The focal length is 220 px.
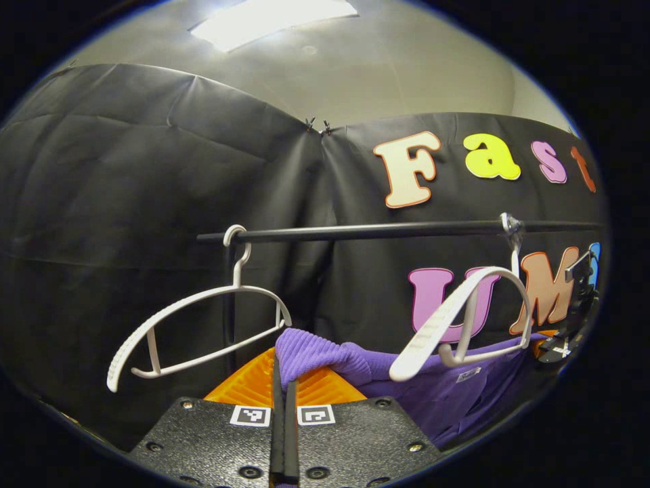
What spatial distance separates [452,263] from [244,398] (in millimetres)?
685

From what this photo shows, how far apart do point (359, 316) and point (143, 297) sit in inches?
25.38

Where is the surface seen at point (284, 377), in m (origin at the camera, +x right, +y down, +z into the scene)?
(-0.017, 0.079, 0.092)

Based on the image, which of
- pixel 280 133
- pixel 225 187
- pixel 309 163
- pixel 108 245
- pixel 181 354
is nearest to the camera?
pixel 108 245

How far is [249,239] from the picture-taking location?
24.8 cm

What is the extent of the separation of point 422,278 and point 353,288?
9.61 inches

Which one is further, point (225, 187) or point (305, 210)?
point (305, 210)

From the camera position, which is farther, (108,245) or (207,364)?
(207,364)

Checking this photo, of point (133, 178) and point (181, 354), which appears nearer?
point (133, 178)

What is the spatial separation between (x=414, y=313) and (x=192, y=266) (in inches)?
25.89

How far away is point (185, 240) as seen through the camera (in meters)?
0.384

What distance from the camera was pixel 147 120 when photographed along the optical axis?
0.298 meters

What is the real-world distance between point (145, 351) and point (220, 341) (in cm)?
18.6

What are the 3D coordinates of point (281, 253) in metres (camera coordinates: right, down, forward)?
(-0.122, 0.032, 0.599)

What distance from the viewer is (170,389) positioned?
28.6 cm

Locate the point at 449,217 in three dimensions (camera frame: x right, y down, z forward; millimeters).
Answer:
(402, -95, 606)

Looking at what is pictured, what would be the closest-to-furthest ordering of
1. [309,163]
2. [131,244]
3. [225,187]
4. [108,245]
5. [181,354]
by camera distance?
[108,245]
[131,244]
[181,354]
[225,187]
[309,163]

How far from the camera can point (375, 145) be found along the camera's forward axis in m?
0.807

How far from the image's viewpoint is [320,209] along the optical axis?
2.623 ft

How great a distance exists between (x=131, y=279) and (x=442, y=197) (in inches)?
34.03

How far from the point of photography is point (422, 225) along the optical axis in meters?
0.213

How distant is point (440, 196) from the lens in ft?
2.074

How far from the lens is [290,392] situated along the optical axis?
7.8cm
